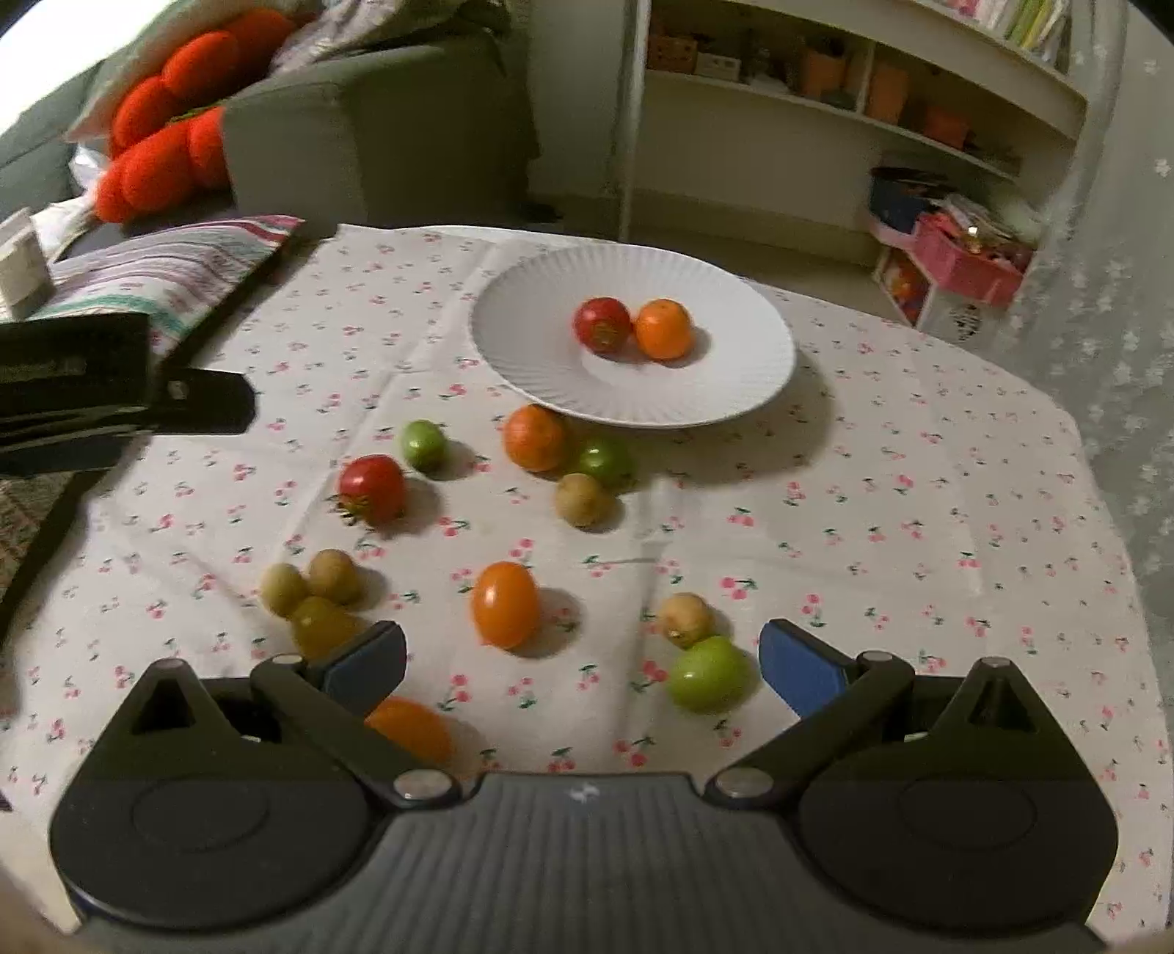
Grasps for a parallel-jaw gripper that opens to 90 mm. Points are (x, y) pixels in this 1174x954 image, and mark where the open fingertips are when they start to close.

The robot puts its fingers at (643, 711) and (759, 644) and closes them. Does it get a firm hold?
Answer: Yes

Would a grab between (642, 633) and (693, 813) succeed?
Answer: No

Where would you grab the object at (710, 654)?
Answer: [[673, 572], [722, 739]]

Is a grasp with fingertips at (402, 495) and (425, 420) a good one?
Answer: No

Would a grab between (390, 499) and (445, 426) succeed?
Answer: No

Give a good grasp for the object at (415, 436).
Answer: [[393, 437], [456, 478]]

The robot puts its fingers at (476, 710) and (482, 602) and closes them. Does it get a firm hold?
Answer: No

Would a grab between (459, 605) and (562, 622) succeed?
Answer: Yes

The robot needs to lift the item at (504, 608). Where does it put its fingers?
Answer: [[450, 627], [564, 607]]

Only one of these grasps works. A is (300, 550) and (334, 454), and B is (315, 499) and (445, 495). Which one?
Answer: B

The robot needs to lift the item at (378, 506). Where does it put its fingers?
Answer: [[325, 523], [426, 481]]

